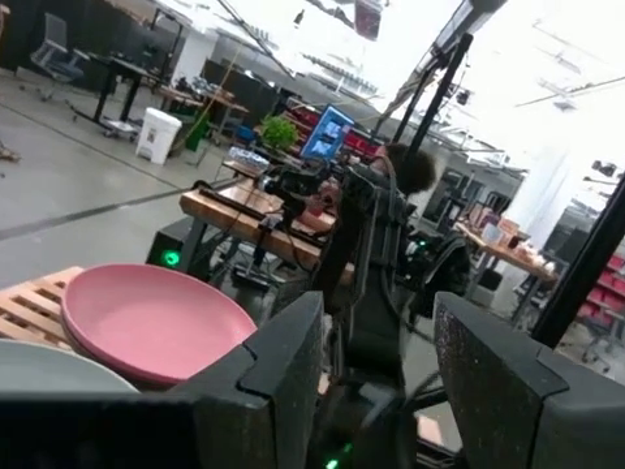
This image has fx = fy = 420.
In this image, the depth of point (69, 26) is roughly 5.61 m.
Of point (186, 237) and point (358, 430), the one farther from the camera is point (186, 237).
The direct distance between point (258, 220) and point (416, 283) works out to 0.78 m.
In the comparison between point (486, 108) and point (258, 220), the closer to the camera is point (258, 220).
